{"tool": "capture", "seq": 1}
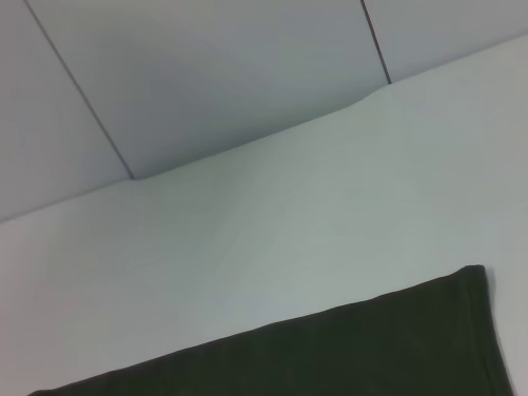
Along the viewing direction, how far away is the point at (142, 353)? I'd estimate 55.9 centimeters.
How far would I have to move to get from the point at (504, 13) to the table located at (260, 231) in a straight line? The distance is about 38.9 centimeters.
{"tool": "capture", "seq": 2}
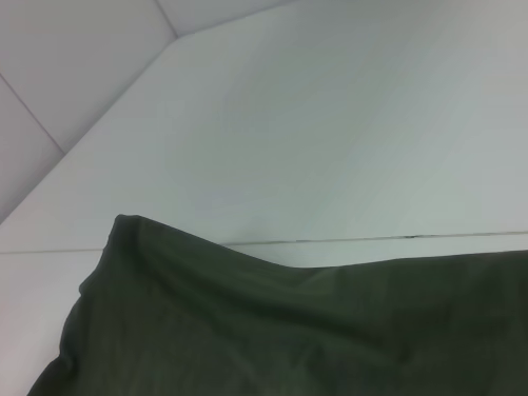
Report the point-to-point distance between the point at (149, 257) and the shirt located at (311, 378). I get 20.4 centimeters.
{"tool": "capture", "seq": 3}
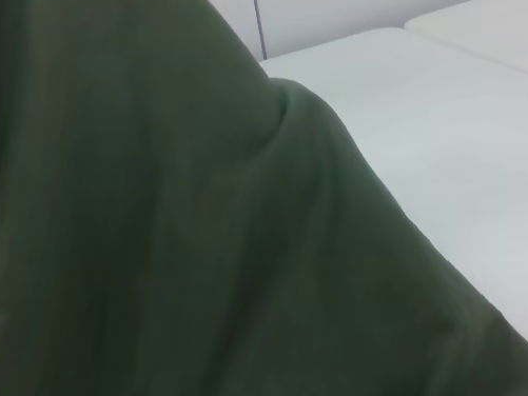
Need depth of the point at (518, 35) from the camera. 67.7 centimeters or so.
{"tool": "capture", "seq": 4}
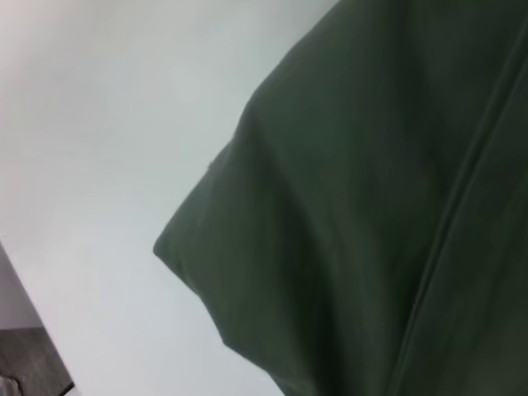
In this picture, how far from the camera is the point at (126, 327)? About 28.4 centimeters.
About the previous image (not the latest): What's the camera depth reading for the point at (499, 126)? 49.9 centimeters or so.
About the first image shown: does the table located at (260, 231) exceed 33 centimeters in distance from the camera Yes
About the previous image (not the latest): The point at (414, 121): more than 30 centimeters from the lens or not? Yes
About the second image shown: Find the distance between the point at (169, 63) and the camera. It's roughly 121.1 centimeters from the lens.
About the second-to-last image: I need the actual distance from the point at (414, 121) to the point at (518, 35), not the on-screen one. My estimate is 22.3 centimeters.
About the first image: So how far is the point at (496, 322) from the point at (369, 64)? approx 46.2 centimeters
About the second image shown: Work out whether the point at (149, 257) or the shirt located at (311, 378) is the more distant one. My answer is the point at (149, 257).
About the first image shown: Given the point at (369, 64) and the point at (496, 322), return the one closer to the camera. The point at (496, 322), it seems.
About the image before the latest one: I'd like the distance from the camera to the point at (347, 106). Around 60.3 centimeters.
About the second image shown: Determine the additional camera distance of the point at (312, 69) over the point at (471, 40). Around 15.4 centimeters, I think.
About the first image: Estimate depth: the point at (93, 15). Somewhere near 80.6 centimeters.
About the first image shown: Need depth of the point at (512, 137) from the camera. 58.9 centimeters.
